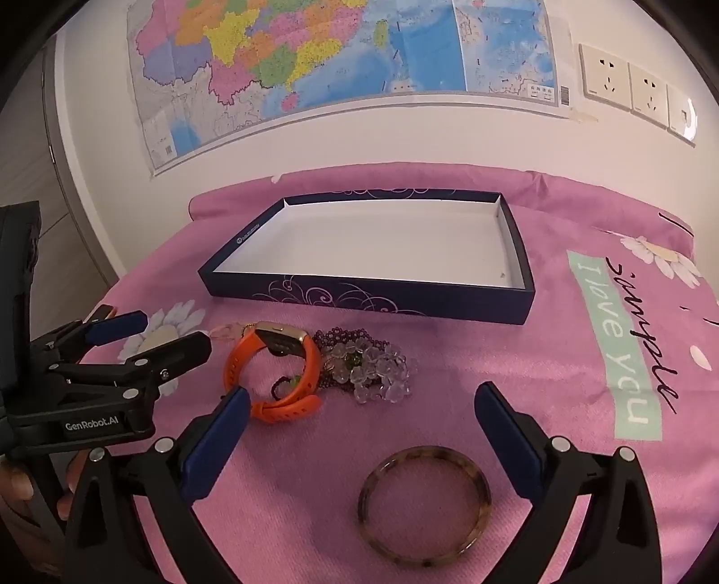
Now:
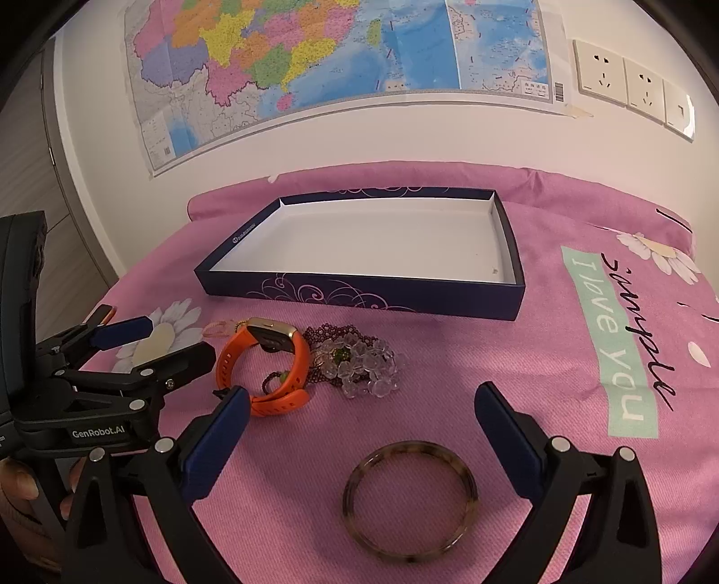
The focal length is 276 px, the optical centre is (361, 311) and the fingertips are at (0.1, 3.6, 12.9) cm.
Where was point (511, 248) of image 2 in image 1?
[519, 252]
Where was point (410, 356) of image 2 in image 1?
[422, 360]
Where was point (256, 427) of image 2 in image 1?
[267, 434]
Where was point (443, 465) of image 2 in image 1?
[457, 470]
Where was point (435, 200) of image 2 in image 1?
[442, 202]
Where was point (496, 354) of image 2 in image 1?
[506, 359]
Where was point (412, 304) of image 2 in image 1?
[422, 308]
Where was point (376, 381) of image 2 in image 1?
[390, 386]
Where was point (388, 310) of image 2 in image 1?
[398, 314]
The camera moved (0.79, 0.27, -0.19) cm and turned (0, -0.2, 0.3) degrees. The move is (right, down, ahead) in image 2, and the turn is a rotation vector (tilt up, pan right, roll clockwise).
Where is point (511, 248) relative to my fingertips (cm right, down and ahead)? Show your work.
Match in image 1: (519, 252)
Lens distortion: too large to triangulate
Estimated depth ≈ 20.1 cm
Right of the camera ≈ 12.5 cm
Down from the camera ≈ -5.2 cm
Offset = (right, down, depth) − fingertips = (12.5, -5.2, 20.1) − (0.1, 3.6, 12.9) = (12.4, -8.8, 7.2) cm
Between the fingers? no
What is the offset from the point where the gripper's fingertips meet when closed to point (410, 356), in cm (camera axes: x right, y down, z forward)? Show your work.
Match in image 1: (422, 360)
Lens distortion: small
With the camera's turn undone = (422, 360) rotated by (0, 0.2, -0.3) degrees = (423, 360)
Shift in x = 423 − 410 = 13 px
Pixels from centre = 423 − 361 = 62 px
Depth = (focal length × move right − pixels from centre × move ahead) ÷ shift = (276 × 0.79 − 62 × (-0.19)) ÷ 13 = (218.04 − (-11.78)) ÷ 13 = 229.82 ÷ 13 = 17.7 cm
Right of the camera ≈ 3.3 cm
Down from the camera ≈ 2.9 cm
Offset = (right, down, depth) − fingertips = (3.3, 2.9, 17.7) − (0.1, 3.6, 12.9) = (3.2, -0.7, 4.8) cm
Between the fingers? no
